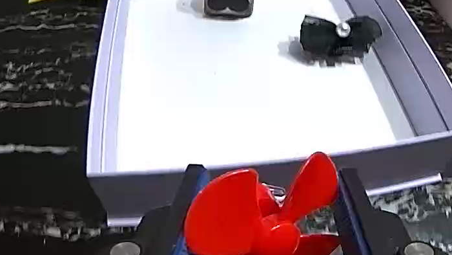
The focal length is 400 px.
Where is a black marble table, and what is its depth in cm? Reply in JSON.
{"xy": [11, 90], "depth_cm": 27.2}
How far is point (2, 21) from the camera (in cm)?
32.7
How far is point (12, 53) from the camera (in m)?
0.30
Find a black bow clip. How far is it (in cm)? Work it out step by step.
Pixel: (339, 38)
Endpoints: (298, 40), (376, 41)
Apparent size = sqrt((376 - 298)**2 + (41 - 40)**2) = 78 px
True size ~ 6.4 cm
Depth = focal length * true size / apparent size = 400 * 6.4 / 78 = 32.8 cm
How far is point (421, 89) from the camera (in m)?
0.28
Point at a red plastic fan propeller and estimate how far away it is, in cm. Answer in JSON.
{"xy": [263, 239], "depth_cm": 9.4}
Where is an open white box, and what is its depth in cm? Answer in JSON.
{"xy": [270, 167], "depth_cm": 19.6}
